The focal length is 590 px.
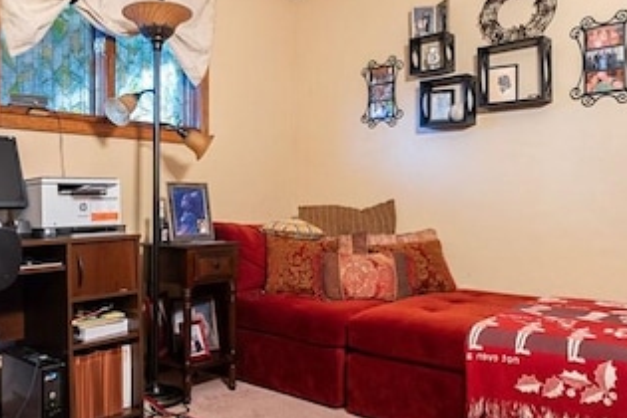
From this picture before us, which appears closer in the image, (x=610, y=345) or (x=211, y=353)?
(x=610, y=345)

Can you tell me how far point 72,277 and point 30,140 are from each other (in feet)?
2.74

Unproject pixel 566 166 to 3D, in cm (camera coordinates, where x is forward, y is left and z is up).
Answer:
(347, -131, 24)

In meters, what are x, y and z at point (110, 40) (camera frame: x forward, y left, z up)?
(3.13, 1.15, 0.95)

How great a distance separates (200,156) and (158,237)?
62 cm

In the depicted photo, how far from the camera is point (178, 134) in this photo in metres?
3.48

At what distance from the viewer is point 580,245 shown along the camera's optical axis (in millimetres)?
3445

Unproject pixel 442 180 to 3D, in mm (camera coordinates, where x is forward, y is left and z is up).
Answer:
(3851, -763, 186)

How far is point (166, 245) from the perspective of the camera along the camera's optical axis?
298 centimetres

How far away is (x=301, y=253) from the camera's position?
11.2ft

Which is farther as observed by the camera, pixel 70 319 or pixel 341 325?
pixel 341 325

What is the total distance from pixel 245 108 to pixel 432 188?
1.35m

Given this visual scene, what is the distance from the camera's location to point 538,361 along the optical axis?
2461 millimetres

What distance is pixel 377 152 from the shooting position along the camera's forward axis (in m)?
4.10

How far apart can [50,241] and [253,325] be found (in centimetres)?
137

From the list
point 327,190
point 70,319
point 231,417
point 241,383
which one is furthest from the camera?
point 327,190

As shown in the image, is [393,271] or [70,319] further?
[393,271]

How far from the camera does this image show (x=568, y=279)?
3480mm

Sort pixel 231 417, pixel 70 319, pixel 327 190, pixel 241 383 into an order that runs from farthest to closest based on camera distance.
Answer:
pixel 327 190
pixel 241 383
pixel 231 417
pixel 70 319

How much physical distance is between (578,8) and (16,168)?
3002mm

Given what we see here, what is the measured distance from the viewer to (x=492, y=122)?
3.69 m

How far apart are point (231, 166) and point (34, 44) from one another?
161cm

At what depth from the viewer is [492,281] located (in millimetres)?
3717
